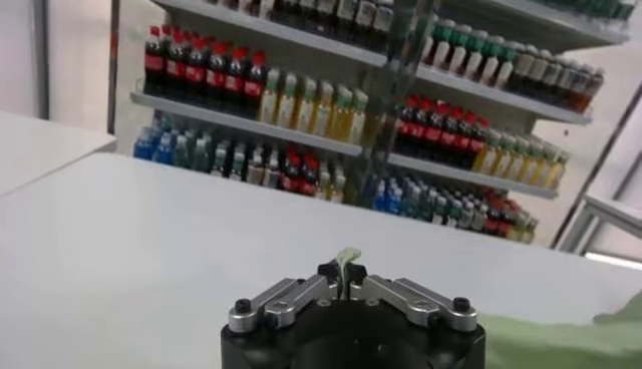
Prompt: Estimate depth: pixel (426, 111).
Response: 136.3 cm

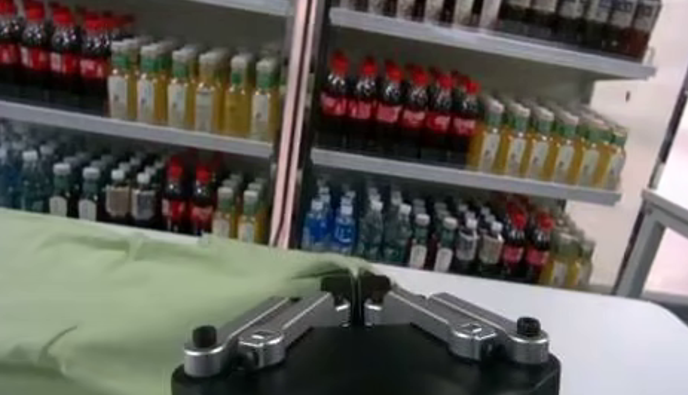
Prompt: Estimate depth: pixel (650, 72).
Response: 122.9 cm

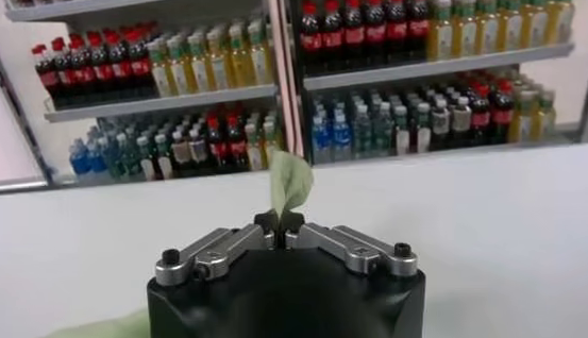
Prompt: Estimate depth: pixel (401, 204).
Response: 35.5 cm

